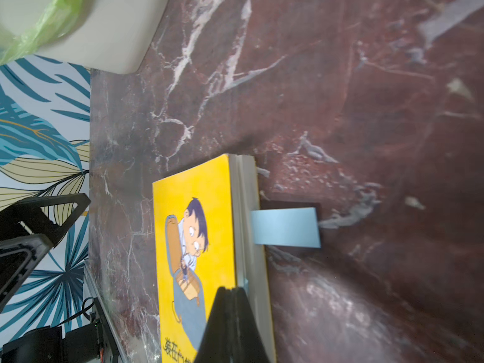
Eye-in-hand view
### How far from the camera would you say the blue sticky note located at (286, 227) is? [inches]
Roughly 4.7 in from the viewpoint.

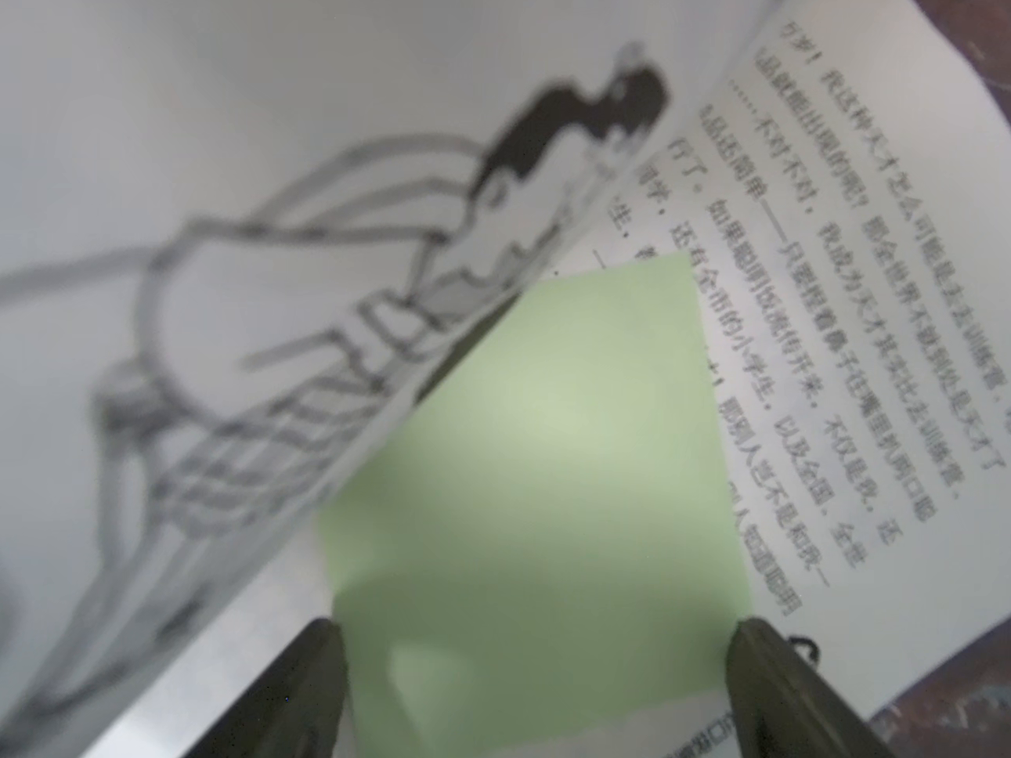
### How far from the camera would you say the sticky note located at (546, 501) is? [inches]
Roughly 4.0 in from the viewpoint.

